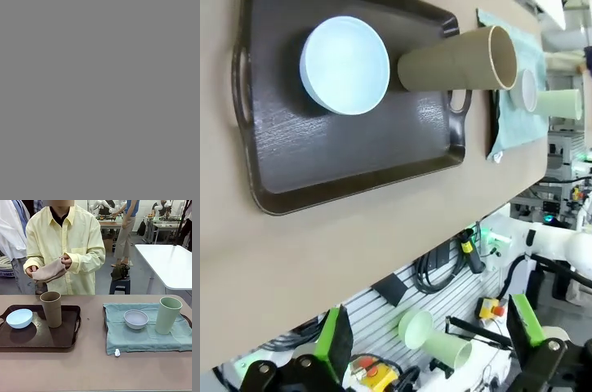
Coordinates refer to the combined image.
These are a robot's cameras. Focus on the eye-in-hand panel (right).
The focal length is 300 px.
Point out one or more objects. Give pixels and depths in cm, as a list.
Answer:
- grey bowl [528,91]: 67.7 cm

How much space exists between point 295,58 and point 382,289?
51.9 centimetres

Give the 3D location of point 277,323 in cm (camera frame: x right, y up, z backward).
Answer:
(-15.6, -16.3, -33.9)

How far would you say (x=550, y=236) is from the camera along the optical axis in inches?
34.59

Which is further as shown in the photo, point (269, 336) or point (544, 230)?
point (544, 230)

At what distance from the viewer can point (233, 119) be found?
275 mm

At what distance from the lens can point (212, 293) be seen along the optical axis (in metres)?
0.276

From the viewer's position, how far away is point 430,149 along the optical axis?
50.5 cm

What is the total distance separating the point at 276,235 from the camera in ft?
1.085

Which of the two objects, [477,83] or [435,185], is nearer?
[477,83]

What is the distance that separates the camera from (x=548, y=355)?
3.15 inches

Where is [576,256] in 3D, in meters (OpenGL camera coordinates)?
(0.535, -0.182, -0.759)

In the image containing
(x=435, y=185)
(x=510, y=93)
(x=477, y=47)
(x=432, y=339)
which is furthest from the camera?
(x=432, y=339)

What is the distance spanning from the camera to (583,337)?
3.134m

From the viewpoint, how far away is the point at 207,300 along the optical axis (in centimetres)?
27.1

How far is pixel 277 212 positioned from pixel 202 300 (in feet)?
0.450

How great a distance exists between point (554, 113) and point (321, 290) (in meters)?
0.733
